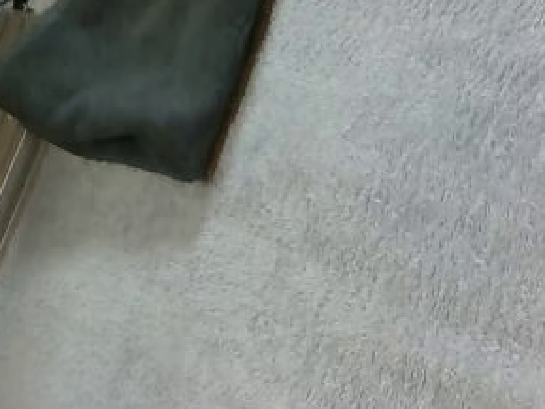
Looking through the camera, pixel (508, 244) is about 439 mm away.
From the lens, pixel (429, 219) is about 468 mm away.
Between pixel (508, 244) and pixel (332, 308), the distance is 84 mm.
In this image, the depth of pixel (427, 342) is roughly 447 mm.
